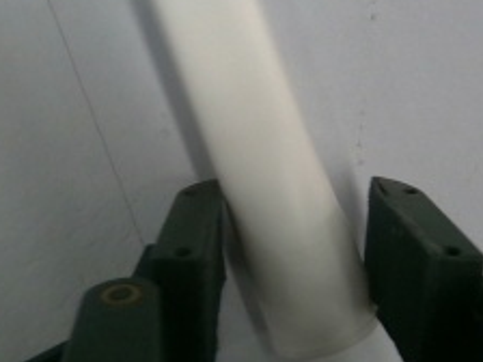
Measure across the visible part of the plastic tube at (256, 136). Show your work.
Physical span ≈ 2.0 cm
Edge pixels: (210, 153), (301, 121)
Apparent span = sqrt((301 - 210)^2 + (153 - 121)^2) = 96 px
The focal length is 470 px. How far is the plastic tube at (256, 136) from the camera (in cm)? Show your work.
Depth = focal length * physical span / apparent span = 470 * 2.0 / 96 = 9.8 cm
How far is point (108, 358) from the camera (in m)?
0.056
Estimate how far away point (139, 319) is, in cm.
6.3
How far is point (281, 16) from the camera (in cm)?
11.0
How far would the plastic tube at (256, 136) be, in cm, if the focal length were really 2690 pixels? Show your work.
Depth = focal length * physical span / apparent span = 2690 * 2.0 / 96 = 56.0 cm
